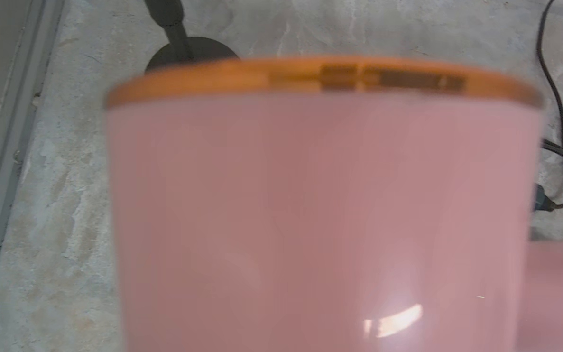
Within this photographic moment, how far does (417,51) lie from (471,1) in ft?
0.363

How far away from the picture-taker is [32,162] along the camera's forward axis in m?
0.338

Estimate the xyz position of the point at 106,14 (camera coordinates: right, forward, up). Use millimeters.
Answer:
(-183, 380, 159)

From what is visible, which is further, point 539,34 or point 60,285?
point 539,34

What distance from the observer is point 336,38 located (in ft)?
1.260

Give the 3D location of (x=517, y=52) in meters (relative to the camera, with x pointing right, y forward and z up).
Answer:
(0.308, 0.391, 0.150)

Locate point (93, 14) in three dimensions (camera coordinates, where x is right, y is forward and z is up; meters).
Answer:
(-0.195, 0.380, 0.158)

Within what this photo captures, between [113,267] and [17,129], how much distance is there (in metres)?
0.170

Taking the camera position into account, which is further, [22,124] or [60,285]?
[22,124]

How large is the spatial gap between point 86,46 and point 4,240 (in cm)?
19.4

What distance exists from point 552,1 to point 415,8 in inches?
8.07

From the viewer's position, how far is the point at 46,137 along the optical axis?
1.131 ft

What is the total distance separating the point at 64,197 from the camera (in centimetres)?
33.1

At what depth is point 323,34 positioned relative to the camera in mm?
384

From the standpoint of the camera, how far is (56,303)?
30.7 cm

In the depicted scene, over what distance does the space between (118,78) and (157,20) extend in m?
0.134

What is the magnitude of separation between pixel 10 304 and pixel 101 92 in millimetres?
201

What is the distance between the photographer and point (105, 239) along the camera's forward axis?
32.1cm

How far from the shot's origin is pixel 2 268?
12.33 inches

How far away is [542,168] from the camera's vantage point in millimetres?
353
